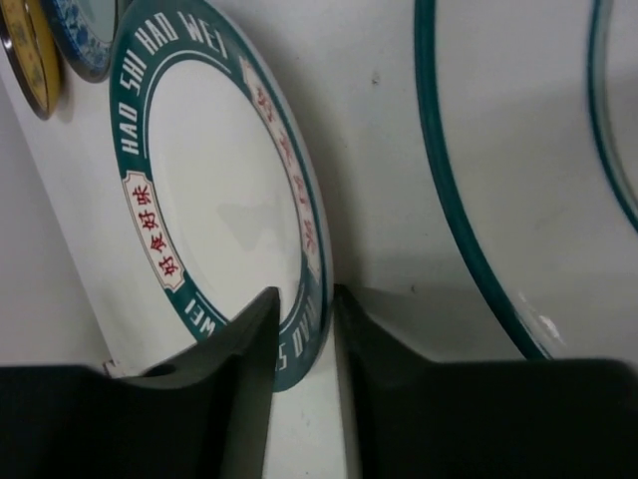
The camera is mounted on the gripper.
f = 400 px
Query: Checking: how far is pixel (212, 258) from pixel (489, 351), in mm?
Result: about 144 millimeters
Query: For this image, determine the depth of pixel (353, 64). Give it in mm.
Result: about 114 millimeters
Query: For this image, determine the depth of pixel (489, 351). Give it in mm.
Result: about 111 millimeters
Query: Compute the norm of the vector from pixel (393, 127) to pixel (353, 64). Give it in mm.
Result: about 22 millimeters
